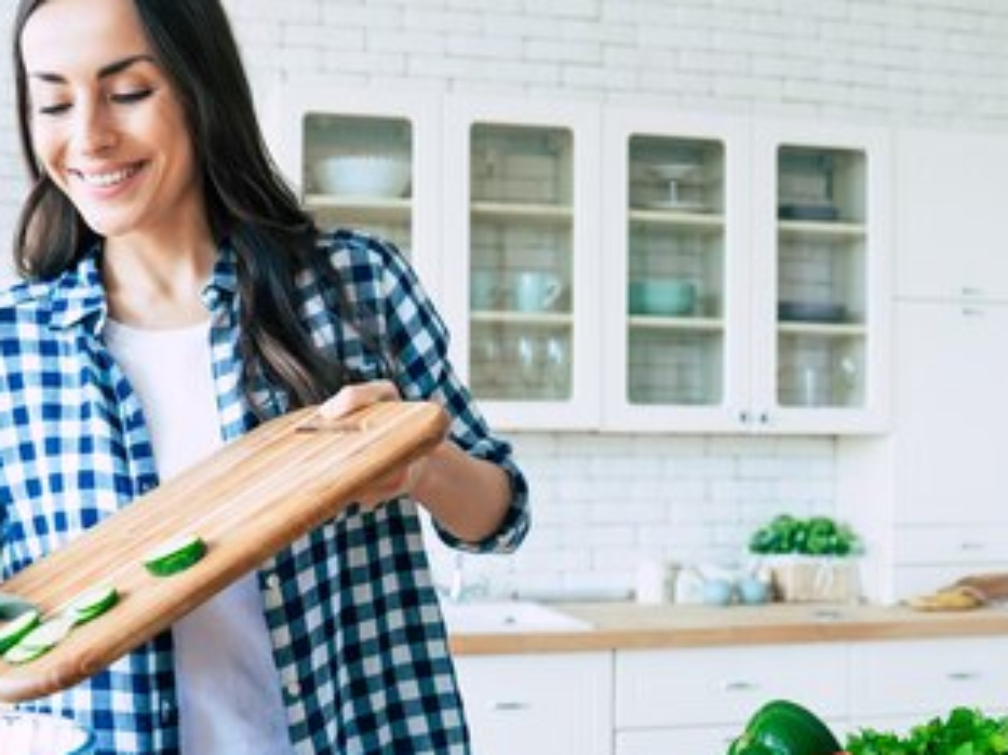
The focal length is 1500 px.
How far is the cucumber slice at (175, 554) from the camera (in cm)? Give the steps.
Endpoints: (146, 571), (206, 542)
Actual size ≈ 5.8 cm
Size in pixels = √((206 − 146)² + (571 − 542)²) = 67 px
Distance from the camera = focal length × actual size / size in pixels = 1500 × 5.8 / 67 = 129.9 cm
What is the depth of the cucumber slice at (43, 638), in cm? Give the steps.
Endpoints: (9, 663), (70, 618)
Actual size ≈ 6.5 cm
Size in pixels = √((70 − 9)² + (663 − 618)²) = 76 px
Distance from the camera = focal length × actual size / size in pixels = 1500 × 6.5 / 76 = 128.3 cm
